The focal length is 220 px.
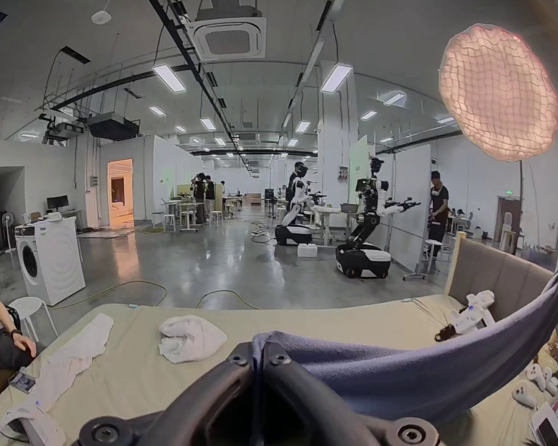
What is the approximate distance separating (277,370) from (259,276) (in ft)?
8.582

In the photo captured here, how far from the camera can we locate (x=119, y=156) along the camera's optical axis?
5.591m

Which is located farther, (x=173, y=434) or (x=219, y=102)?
(x=219, y=102)

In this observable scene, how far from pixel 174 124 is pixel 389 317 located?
8.033m

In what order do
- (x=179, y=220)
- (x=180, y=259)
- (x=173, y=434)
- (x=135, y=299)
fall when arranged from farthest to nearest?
(x=179, y=220) → (x=180, y=259) → (x=135, y=299) → (x=173, y=434)

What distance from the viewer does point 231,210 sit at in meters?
6.596

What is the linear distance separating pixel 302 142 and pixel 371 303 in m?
6.246

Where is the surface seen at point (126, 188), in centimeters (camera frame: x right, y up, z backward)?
(-491.9, 126.5, -593.9)

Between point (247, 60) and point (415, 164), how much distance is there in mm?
5217

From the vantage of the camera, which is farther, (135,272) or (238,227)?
(238,227)

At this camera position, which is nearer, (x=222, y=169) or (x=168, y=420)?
(x=168, y=420)

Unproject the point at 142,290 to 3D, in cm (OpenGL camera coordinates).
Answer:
(-148.9, -70.5, -198.2)

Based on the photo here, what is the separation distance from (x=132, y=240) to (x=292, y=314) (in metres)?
4.714

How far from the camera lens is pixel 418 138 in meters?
7.148

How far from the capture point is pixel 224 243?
422.4 cm

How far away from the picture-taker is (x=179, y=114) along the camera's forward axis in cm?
640.9

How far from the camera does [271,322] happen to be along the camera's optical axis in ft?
2.745

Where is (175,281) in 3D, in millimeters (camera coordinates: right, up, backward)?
(-1215, -673, -2297)

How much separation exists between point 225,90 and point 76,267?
6505 mm

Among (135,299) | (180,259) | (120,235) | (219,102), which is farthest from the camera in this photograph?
(219,102)

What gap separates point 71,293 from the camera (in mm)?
1536

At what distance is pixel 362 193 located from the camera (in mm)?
2722

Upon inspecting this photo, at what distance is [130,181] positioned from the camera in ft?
19.410
